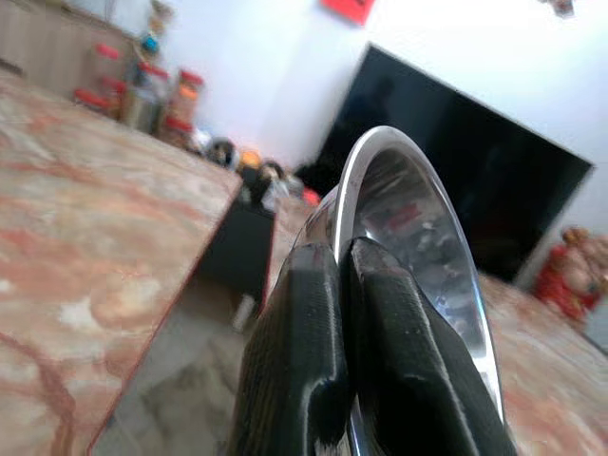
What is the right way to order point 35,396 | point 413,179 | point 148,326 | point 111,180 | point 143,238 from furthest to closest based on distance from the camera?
point 111,180, point 143,238, point 148,326, point 35,396, point 413,179

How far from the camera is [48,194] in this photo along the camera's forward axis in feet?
1.507

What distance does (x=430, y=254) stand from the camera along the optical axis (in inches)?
8.46

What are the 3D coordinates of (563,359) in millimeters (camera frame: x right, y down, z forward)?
(500, 258, 746)

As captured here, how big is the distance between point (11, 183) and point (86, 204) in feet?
0.259

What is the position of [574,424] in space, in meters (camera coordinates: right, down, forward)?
(0.359, 0.264, 0.516)

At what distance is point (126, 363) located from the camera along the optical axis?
288mm

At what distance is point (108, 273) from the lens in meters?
0.374

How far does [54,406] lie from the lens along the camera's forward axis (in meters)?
0.236

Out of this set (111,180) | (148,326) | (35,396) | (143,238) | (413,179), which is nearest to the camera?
(413,179)

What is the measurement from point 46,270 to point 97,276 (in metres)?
0.041

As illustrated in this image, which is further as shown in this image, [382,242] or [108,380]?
[108,380]

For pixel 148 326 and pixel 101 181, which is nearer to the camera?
pixel 148 326

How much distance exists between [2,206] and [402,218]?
0.413m

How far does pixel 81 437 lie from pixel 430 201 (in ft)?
0.795

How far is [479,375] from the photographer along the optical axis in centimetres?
6.4

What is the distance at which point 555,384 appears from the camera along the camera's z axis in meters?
0.610

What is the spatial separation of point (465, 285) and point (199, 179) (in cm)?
63.2

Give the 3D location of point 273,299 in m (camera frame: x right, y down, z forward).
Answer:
(-0.006, 0.013, 0.071)

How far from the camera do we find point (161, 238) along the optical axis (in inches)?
18.98

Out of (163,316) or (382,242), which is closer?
(382,242)

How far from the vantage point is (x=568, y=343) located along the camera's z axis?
2.834 feet

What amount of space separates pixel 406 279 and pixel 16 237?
0.413 metres
